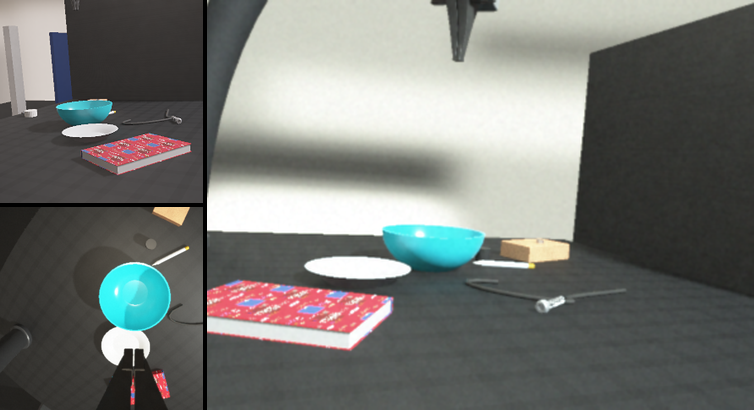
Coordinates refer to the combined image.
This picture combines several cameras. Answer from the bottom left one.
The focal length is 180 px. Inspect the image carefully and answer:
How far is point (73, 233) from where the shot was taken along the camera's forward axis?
43.5 cm

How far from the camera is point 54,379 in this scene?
2.043 ft

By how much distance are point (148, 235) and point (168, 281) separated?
0.132 metres

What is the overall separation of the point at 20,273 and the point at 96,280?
0.812ft

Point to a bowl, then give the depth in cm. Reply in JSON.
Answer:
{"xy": [134, 296], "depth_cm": 45.4}

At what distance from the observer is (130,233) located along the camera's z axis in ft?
1.335

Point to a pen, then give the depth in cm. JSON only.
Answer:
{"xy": [171, 255], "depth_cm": 39.5}

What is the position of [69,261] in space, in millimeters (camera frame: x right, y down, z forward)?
(-89, -125, 462)

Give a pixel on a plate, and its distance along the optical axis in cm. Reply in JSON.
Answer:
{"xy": [122, 341], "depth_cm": 50.5}

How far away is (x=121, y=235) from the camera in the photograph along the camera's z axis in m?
0.413

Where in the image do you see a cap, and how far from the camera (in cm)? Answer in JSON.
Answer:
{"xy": [150, 244], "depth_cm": 38.4}

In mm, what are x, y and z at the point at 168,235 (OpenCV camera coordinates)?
(162, -183, 388)

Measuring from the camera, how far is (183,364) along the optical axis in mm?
497

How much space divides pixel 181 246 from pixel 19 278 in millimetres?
483

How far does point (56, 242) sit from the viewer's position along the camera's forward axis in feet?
1.481

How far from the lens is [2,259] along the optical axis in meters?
1.248

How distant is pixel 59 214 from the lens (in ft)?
1.394

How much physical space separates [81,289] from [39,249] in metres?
0.171
